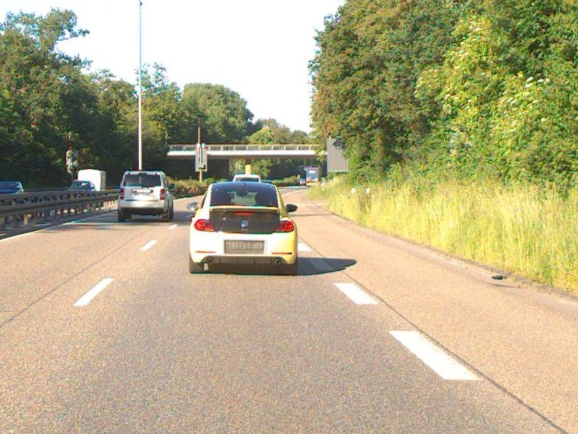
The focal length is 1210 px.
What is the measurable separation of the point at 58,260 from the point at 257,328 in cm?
1013

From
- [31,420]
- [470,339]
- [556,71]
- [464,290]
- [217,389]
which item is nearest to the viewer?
[31,420]

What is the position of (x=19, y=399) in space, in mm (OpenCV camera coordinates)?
(-1867, 1198, 8358)

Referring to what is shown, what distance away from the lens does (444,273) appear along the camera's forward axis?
20497mm

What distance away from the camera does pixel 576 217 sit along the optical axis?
18132 mm

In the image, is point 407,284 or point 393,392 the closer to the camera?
point 393,392

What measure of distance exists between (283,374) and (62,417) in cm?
228

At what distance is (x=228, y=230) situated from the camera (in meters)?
18.5

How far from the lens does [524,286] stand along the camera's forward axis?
18.6 metres

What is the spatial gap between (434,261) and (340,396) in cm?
1515

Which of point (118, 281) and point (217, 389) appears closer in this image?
point (217, 389)

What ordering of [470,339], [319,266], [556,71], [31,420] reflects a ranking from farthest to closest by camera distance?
1. [556,71]
2. [319,266]
3. [470,339]
4. [31,420]

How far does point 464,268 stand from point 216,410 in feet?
45.6

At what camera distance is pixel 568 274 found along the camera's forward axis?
17523 mm

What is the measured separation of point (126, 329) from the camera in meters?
12.2

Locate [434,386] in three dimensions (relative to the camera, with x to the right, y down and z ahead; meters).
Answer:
(1.10, 1.22, 9.28)

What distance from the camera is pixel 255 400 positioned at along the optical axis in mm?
8528

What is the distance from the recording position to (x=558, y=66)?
28868 millimetres

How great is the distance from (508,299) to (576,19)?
45.8 ft

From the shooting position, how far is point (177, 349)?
1110 centimetres

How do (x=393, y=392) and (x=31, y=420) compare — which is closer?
(x=31, y=420)

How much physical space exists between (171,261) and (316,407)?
14324 mm

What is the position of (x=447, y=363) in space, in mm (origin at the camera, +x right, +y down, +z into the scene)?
(1351, 1191, 10484)
